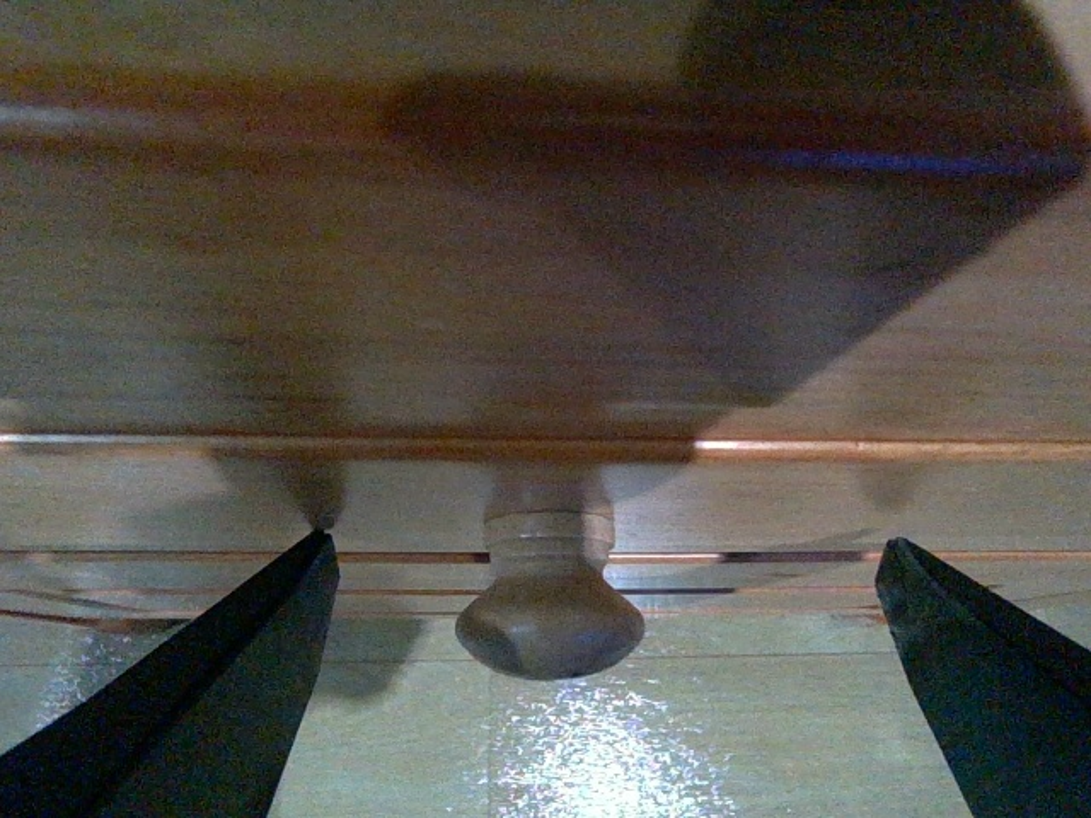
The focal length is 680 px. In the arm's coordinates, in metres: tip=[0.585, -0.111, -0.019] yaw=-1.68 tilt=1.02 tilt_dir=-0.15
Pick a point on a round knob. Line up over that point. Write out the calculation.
Round knob: pixel (549, 600)
Spot straight below the gripper: (604, 561)
Offset right in the image: about -0.008 m
Offset up in the image: about -0.007 m
Image right, in the arm's axes = (cos(yaw), sin(yaw)) = (cos(-1.68), sin(-1.68)) = (-0.109, -0.994)
Image up, in the arm's axes = (-sin(yaw), cos(yaw)) = (0.994, -0.109)
Move = offset right * image right + offset up * image up = -0.008 * (-0.109, -0.994) + (-0.007) * (0.994, -0.109) = (-0.006, 0.009) m
Target = tip + move = (0.585, -0.111) + (-0.006, 0.009) = (0.579, -0.102) m
Distance to move = sqrt((-0.006)^2 + 0.009^2) = 0.011 m
Lined up already (within 0.02 m)? 0.011 < 0.02, so yes
